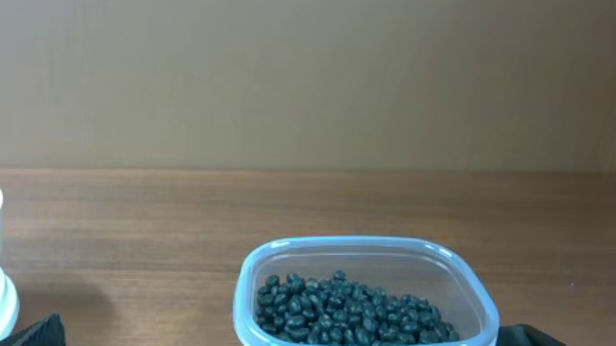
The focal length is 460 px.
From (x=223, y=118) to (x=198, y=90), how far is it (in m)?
0.05

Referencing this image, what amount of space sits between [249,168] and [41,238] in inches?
10.79

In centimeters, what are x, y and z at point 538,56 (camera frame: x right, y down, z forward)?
(29.8, -15.1, 60.5)

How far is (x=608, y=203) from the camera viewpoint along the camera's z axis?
590 millimetres

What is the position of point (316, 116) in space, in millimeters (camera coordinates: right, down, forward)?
(10, -75, 617)

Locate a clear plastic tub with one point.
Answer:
(368, 324)

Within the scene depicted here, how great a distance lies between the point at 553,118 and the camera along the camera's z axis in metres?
0.64

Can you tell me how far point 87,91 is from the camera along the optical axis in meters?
0.58

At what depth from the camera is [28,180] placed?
1.880 ft

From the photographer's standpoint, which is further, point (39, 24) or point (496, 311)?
point (39, 24)

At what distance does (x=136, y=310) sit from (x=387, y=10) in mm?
441

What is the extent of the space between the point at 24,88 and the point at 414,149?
1.729 ft

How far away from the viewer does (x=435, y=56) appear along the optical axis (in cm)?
59.4

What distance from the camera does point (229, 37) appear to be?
0.56 meters

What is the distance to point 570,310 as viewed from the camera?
0.40 meters

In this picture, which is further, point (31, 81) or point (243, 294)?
point (31, 81)

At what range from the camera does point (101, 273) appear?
406mm

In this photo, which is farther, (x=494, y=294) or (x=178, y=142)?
(x=178, y=142)

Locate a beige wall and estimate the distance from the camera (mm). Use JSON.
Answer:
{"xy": [264, 39], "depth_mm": 569}
